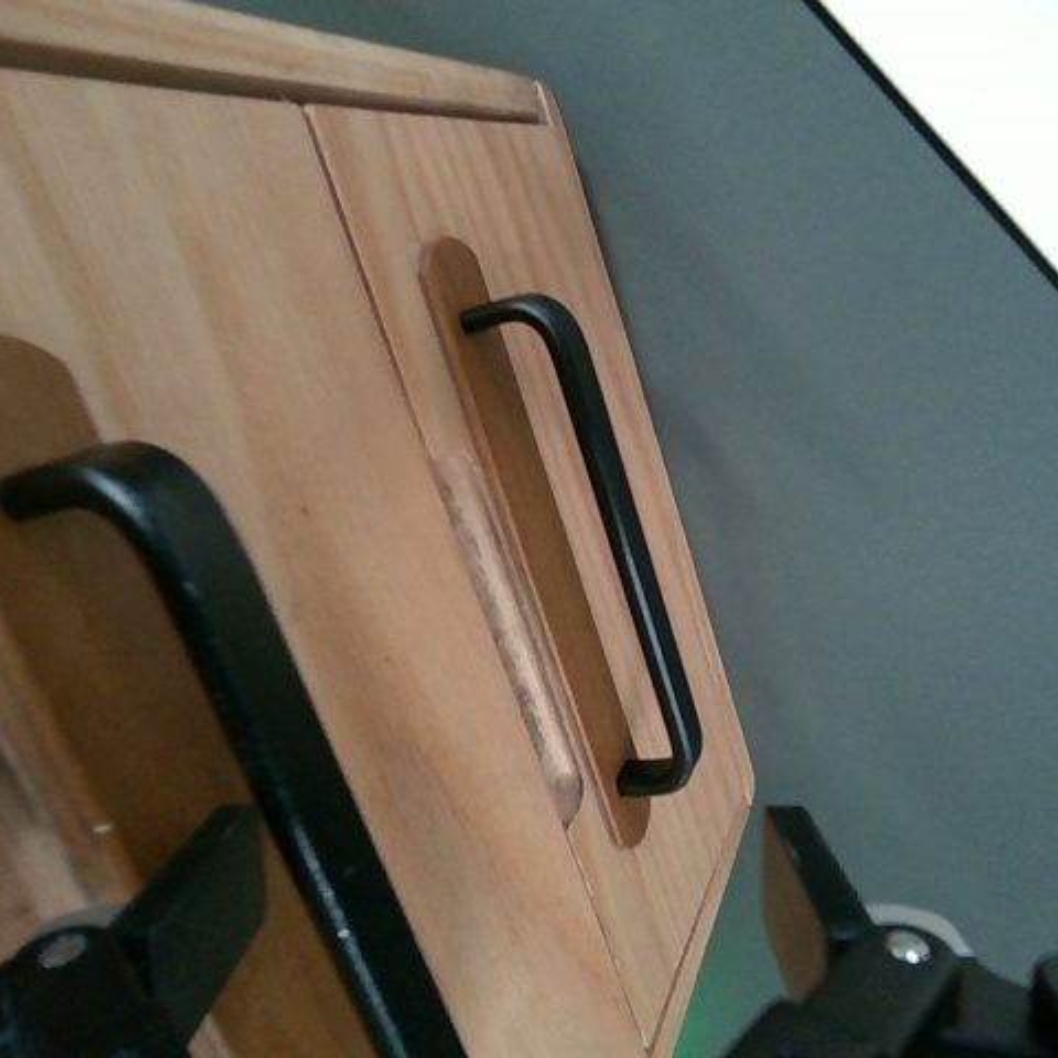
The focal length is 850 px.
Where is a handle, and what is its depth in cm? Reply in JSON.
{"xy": [128, 483], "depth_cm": 11.6}
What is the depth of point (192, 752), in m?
0.15
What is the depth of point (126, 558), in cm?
14.1
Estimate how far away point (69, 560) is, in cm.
13.3
